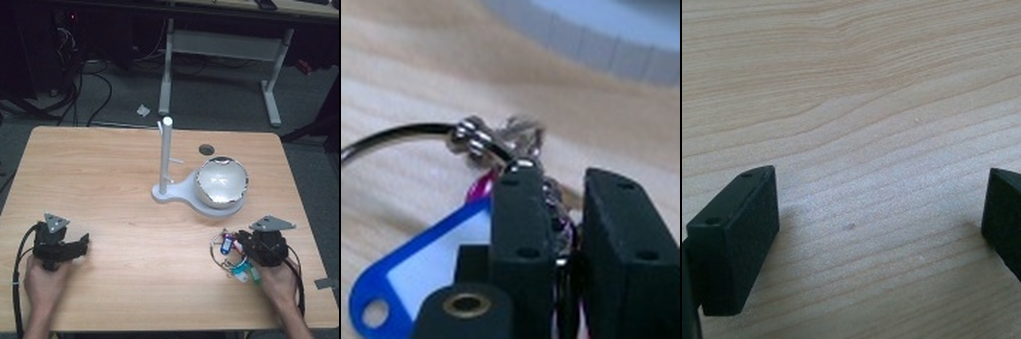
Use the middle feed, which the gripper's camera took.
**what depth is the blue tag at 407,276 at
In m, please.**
Approx. 0.108 meters.

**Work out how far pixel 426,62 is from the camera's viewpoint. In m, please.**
Approx. 0.174 meters.

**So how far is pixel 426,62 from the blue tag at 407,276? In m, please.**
Approx. 0.084 meters.

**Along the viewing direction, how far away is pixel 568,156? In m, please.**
Approx. 0.159 meters.

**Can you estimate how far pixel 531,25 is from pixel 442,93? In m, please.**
Approx. 0.035 meters.

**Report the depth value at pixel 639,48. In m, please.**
Approx. 0.165 meters.

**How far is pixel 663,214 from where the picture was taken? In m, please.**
Approx. 0.151 meters.

